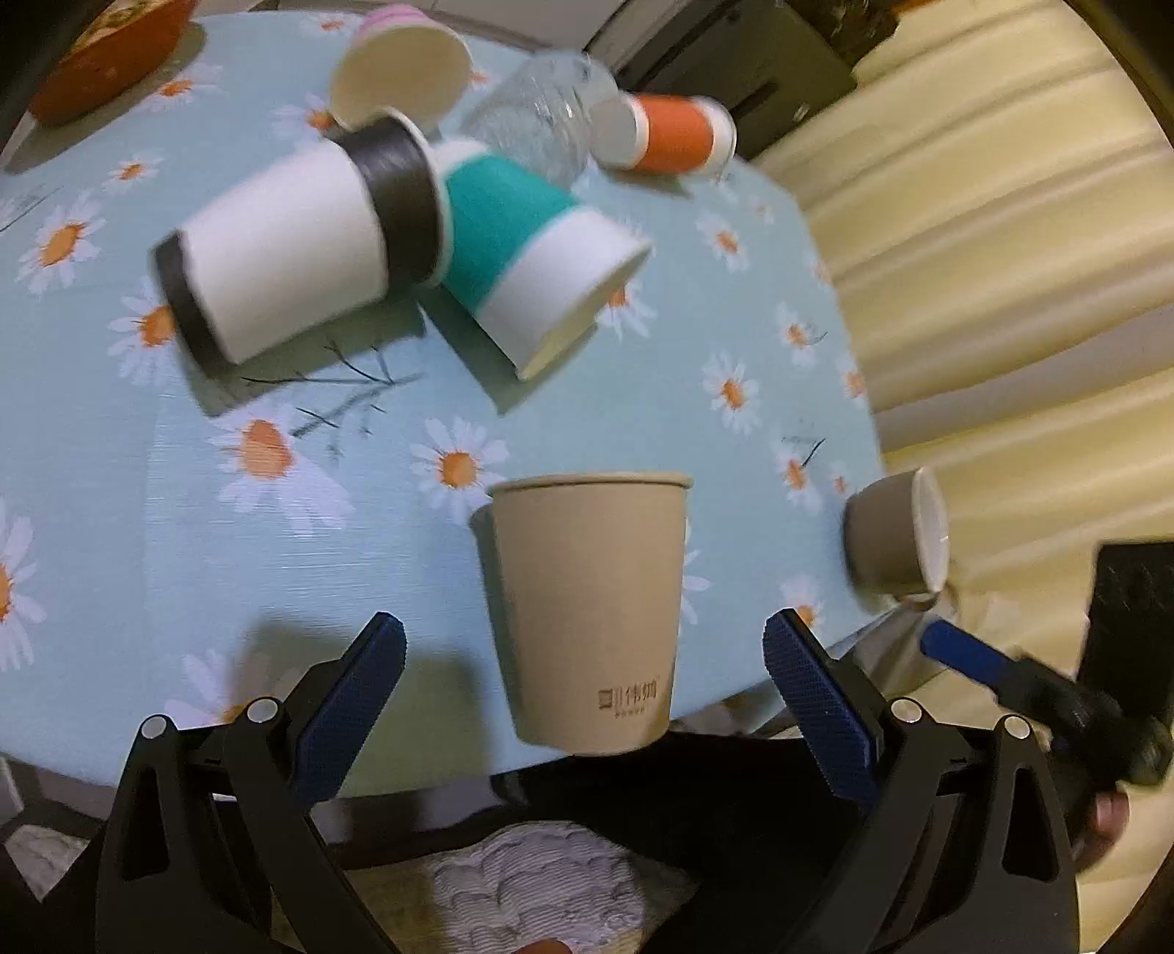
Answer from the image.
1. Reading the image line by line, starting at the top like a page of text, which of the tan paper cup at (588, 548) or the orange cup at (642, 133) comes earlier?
The orange cup.
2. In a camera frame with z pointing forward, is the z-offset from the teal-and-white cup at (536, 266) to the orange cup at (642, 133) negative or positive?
Positive.
